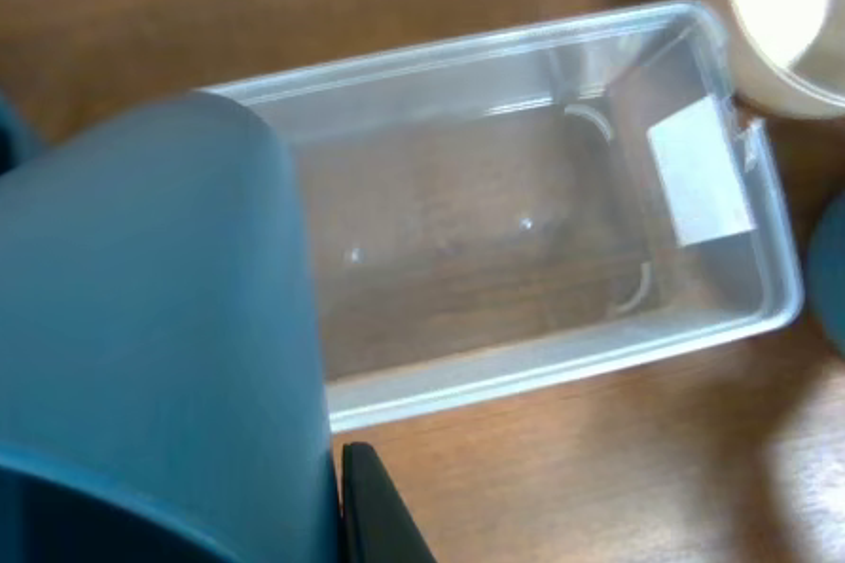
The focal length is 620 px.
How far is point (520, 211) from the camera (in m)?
0.425
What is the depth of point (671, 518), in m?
0.402
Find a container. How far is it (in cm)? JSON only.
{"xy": [540, 190], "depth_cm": 42.8}
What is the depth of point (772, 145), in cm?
43.9
